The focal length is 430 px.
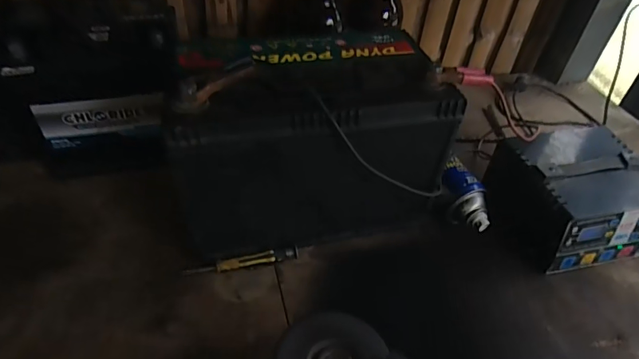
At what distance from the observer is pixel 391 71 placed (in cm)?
46.5

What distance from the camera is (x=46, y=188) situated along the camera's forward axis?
1.945ft

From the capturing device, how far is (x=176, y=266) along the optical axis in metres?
0.508

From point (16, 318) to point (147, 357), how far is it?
156 mm

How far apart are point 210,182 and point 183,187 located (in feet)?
0.095

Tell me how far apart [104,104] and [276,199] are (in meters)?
0.261

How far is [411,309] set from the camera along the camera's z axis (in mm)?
475

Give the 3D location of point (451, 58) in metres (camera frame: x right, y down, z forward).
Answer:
(0.265, -0.243, 0.869)

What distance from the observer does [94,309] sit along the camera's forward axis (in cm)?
46.5

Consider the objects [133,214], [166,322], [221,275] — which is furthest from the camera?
[133,214]

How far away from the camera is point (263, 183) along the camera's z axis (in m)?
0.482

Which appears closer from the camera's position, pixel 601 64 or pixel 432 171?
pixel 432 171

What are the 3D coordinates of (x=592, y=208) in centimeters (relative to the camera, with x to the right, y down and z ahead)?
(31.7, 3.4, 50.2)

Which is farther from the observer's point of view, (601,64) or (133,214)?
(601,64)

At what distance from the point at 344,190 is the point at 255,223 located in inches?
4.44

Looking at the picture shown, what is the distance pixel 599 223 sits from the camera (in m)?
0.503

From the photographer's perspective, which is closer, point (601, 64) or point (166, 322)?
point (166, 322)

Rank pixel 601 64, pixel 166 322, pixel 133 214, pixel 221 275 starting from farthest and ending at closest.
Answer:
pixel 601 64 > pixel 133 214 > pixel 221 275 > pixel 166 322

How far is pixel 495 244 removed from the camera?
0.559 metres

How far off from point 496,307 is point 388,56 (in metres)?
0.317

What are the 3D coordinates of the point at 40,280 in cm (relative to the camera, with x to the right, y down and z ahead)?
(-31.5, 11.5, 48.9)

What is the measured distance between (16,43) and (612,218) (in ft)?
2.406

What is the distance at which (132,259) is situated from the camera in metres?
0.512
